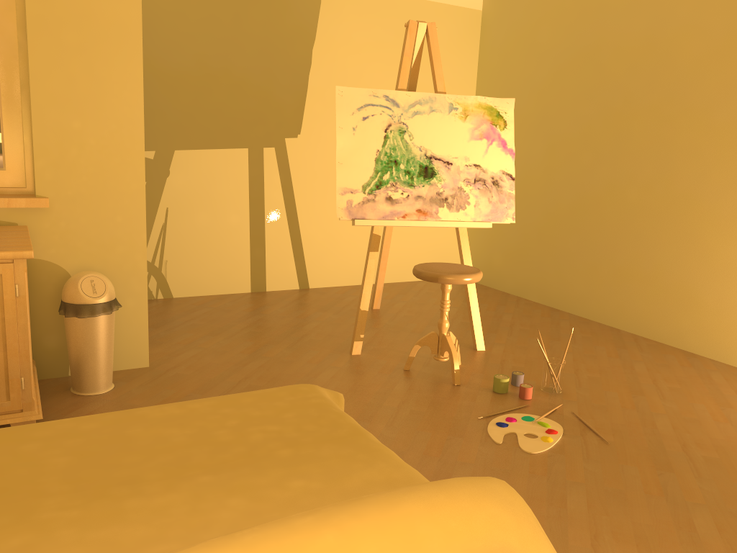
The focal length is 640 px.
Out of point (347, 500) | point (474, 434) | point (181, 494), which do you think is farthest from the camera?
point (474, 434)

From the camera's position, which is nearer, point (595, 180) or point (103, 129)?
point (103, 129)

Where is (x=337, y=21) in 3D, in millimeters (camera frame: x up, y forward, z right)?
(1908, 4772, -234)

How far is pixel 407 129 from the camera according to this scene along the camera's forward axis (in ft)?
11.6

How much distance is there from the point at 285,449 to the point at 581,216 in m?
3.62

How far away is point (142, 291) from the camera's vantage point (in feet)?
10.1

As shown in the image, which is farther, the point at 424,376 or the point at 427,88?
the point at 427,88

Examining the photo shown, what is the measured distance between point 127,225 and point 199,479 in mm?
1953

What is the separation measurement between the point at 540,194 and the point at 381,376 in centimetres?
240

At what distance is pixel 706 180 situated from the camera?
12.2 ft

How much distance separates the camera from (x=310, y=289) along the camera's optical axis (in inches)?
200

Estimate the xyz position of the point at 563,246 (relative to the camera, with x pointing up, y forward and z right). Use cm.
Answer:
(22, 472, 144)

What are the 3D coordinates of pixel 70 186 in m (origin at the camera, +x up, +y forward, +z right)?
(0.40, 2.85, -1.33)

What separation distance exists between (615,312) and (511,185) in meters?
1.34

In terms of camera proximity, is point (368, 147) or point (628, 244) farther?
point (628, 244)

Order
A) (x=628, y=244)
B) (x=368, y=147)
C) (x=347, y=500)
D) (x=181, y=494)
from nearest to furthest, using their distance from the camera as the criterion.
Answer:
(x=347, y=500), (x=181, y=494), (x=368, y=147), (x=628, y=244)

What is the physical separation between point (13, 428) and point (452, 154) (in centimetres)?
267

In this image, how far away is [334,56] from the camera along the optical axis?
15.8 ft

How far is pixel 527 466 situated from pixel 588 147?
2.82 m

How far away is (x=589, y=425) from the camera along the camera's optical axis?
2.71 meters

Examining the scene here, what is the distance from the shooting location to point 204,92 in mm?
4405

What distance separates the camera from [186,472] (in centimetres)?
136

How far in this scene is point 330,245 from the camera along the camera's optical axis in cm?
511
